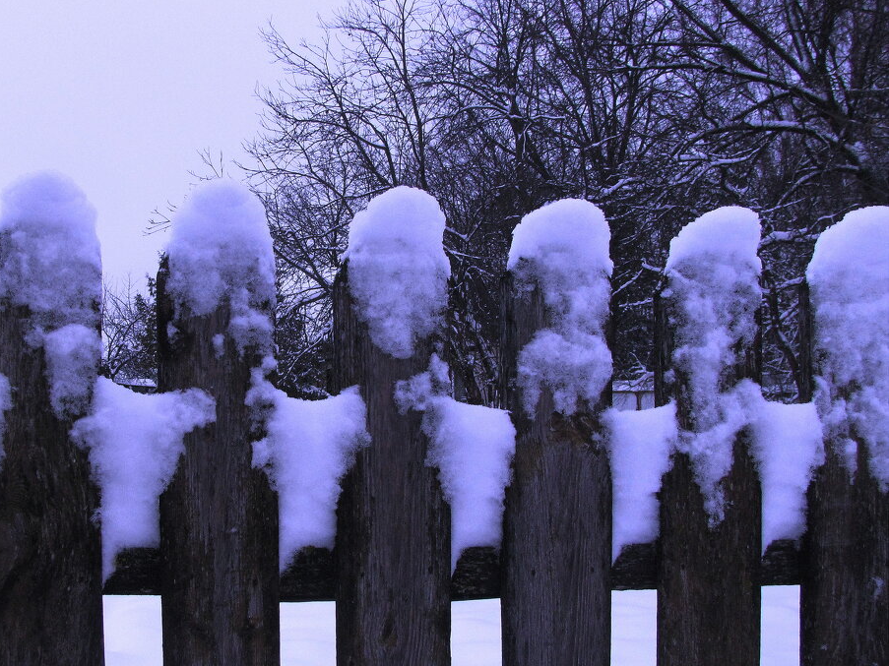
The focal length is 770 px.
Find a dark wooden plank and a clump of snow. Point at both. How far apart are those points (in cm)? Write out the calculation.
Dark wooden plank: pixel (322, 573), depth ≈ 61.7 cm
Clump of snow: pixel (714, 333), depth ≈ 65.9 cm
Offset in the image plane ≈ 38.4 cm
Depth offset = 65.9 - 61.7 = 4.2 cm
Straight-line distance = sqrt(offset in the image plane^2 + depth offset^2) = sqrt(38.4^2 + 4.2^2) = 38.6 cm
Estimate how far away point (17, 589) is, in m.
0.572
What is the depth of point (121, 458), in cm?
59.2
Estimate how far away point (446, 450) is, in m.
0.627
